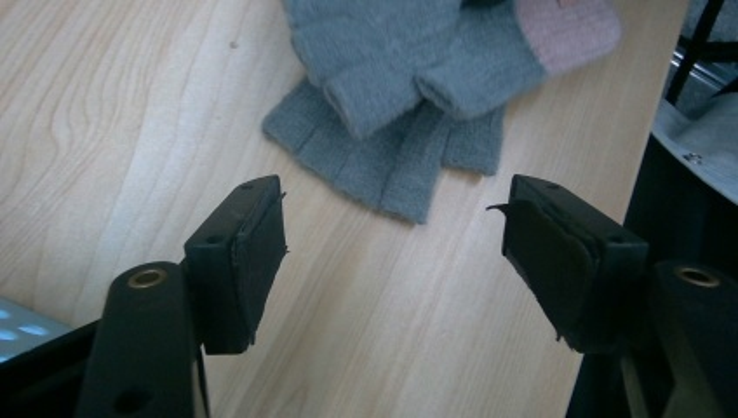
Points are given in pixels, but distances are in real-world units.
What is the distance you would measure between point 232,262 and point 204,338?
0.060 ft

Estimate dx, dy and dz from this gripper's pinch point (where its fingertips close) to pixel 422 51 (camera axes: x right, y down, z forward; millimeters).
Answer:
(18, -62, 52)

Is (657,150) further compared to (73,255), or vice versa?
(657,150)

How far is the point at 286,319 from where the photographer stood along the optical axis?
0.175 metres

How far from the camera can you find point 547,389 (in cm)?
18.9

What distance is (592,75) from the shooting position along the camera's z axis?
227 millimetres

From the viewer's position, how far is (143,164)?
17.7cm

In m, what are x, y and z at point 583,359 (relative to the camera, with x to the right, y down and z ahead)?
(0.113, 0.079, 0.198)

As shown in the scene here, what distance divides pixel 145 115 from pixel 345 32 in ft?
0.348

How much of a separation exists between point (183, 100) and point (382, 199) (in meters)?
0.109

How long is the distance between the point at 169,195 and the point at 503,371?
0.183 m

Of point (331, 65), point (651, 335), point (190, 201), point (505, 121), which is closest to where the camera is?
point (651, 335)

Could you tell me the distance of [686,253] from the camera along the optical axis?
21.9 centimetres

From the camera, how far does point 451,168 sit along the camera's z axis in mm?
202

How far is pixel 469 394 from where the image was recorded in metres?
0.183

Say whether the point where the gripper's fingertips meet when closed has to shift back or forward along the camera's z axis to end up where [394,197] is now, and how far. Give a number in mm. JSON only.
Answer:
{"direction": "forward", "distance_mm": 82}

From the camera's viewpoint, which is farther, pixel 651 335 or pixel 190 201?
pixel 190 201

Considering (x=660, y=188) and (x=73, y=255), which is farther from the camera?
(x=660, y=188)

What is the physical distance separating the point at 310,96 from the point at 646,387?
174 mm

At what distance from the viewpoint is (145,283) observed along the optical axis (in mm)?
72

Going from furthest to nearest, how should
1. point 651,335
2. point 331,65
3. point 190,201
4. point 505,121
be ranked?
point 505,121 → point 190,201 → point 331,65 → point 651,335

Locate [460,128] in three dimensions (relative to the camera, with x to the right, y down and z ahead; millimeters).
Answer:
(49, -43, 202)

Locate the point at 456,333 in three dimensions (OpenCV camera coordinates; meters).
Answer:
(0.043, 0.061, 0.187)

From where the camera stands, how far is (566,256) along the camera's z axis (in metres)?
0.080

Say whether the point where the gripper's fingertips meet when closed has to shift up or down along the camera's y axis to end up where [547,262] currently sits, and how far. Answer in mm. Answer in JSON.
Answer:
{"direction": "down", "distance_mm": 17}

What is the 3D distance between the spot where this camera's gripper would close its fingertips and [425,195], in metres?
0.089

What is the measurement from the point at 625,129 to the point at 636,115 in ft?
0.042
